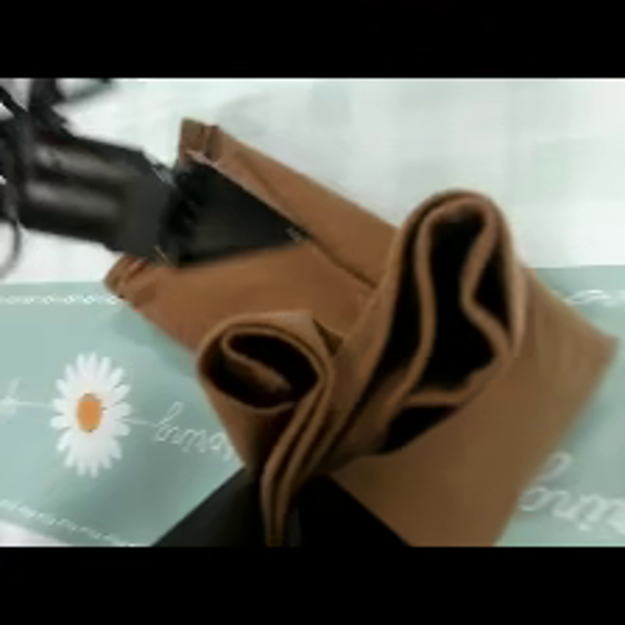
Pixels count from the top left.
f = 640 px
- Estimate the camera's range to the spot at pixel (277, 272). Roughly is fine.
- 49 cm
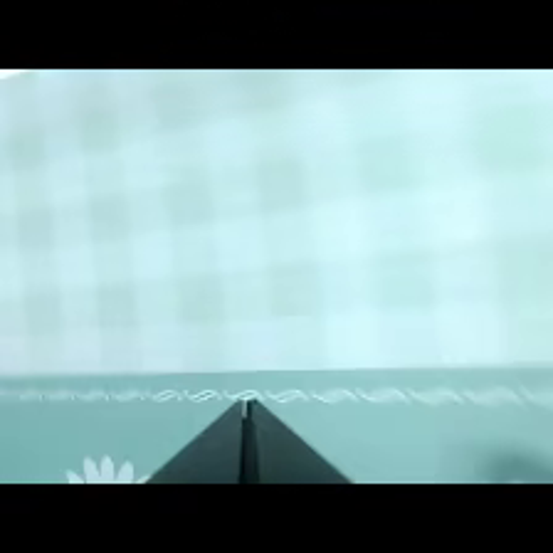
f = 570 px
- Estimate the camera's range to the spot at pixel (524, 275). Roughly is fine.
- 38 cm
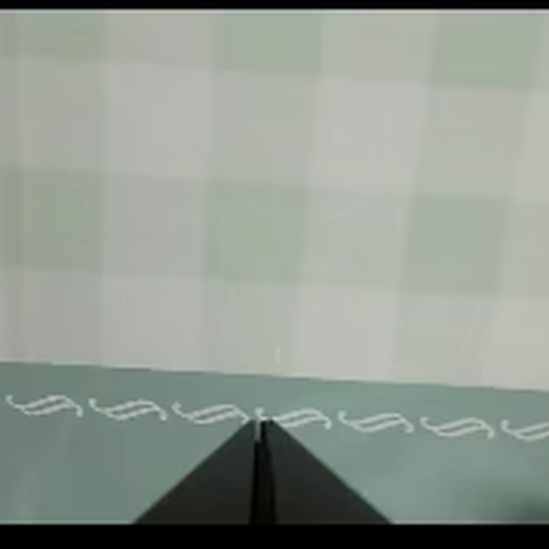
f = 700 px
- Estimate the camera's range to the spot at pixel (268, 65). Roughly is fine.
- 28 cm
